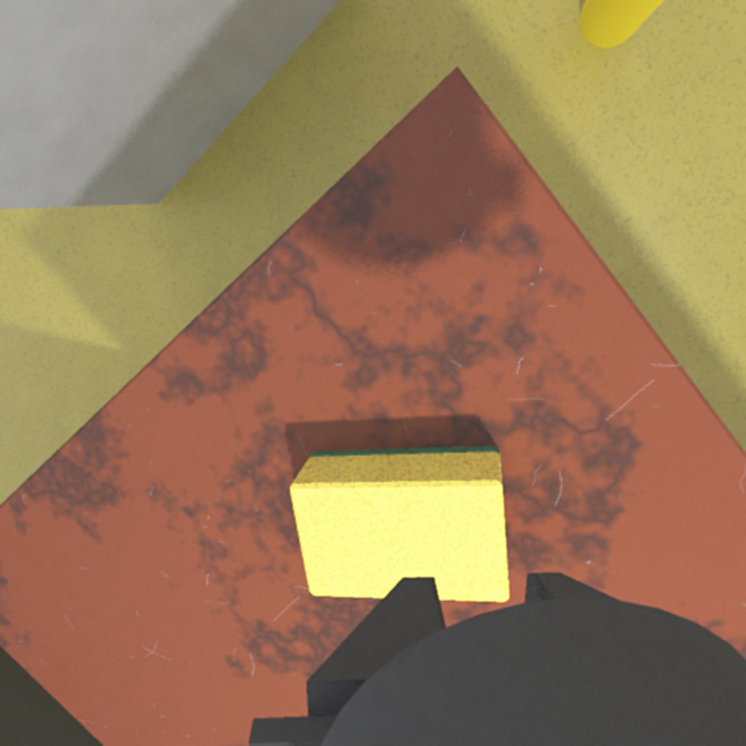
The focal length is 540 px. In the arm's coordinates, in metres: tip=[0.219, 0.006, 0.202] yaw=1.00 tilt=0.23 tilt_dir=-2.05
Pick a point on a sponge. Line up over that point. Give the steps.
Sponge: at (402, 521)
Going straight down, the gripper lands at: (482, 398)
Error right in the picture ≈ -0.037 m
Error up in the picture ≈ -0.053 m
Picture right, in the arm's axes = (cos(yaw), sin(yaw)) = (cos(1.00), sin(1.00)) = (0.540, 0.841)
Picture up, in the arm's axes = (-sin(yaw), cos(yaw)) = (-0.841, 0.540)
Move = error right · picture right + error up · picture up = -0.037 · (0.540, 0.841) + (-0.053) · (-0.841, 0.540) = (0.025, -0.060) m
New position = tip + move = (0.219, 0.006) + (0.025, -0.060) = (0.244, -0.054) m
Length of the move = √(0.025² + (-0.060)²) = 0.065 m
Lined up before moving (within 0.02 m)? 0.065 ≥ 0.02, so no
